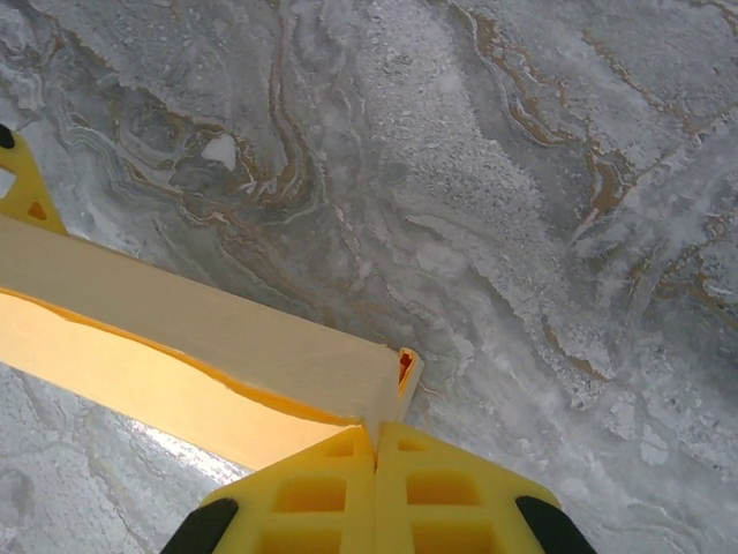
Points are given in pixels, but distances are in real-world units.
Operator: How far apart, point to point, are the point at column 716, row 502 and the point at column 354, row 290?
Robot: 7.2 inches
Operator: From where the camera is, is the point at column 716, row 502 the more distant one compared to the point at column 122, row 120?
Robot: no
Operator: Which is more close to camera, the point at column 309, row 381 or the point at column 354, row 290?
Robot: the point at column 309, row 381
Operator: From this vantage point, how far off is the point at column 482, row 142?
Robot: 8.9 inches
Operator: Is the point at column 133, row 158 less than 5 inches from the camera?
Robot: no
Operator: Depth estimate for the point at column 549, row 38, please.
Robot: 8.9 inches
